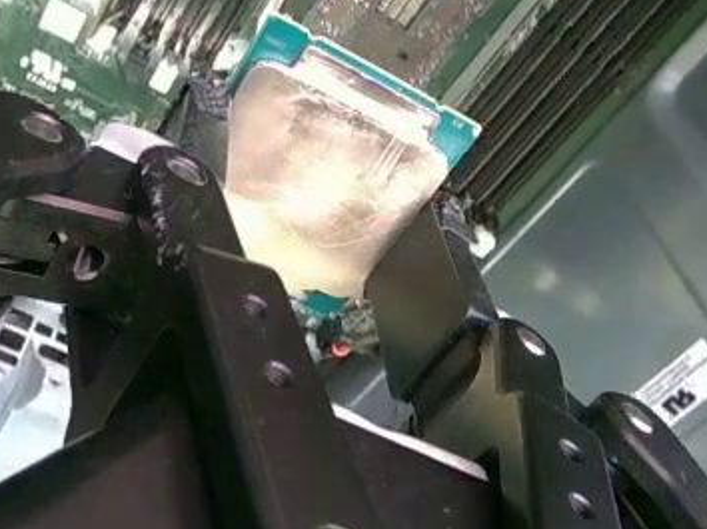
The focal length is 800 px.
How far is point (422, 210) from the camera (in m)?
0.150
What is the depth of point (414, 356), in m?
0.132
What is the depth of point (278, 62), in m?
0.136
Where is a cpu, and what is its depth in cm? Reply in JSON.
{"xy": [330, 164], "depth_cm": 14.4}
